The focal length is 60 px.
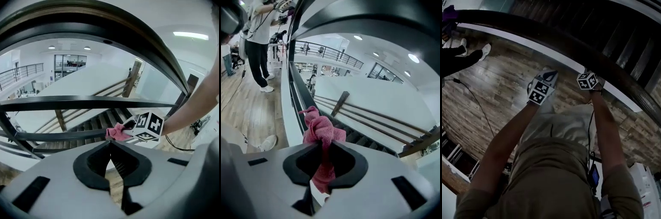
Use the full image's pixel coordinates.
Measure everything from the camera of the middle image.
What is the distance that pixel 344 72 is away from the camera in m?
9.059

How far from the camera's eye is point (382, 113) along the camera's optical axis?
1.233m

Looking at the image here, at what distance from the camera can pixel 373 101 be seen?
1355 mm

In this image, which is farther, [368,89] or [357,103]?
[357,103]

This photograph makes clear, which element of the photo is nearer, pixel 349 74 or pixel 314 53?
pixel 314 53

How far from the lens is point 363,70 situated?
6720mm

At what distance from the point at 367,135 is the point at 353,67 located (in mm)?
7176

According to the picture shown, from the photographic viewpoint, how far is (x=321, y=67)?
471.3 centimetres

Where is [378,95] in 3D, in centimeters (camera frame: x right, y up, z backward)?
(106.6, 31.2, -124.7)

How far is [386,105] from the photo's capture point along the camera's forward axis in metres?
1.138

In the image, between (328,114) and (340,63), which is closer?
(328,114)

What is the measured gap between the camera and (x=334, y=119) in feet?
7.835

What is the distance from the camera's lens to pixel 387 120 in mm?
1147

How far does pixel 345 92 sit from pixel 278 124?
1.780 metres

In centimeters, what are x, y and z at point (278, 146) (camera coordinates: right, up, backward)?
(-53.4, -39.6, -51.1)

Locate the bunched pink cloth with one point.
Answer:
(320, 130)

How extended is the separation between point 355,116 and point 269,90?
2.182 meters

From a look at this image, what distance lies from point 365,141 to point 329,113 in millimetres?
1797
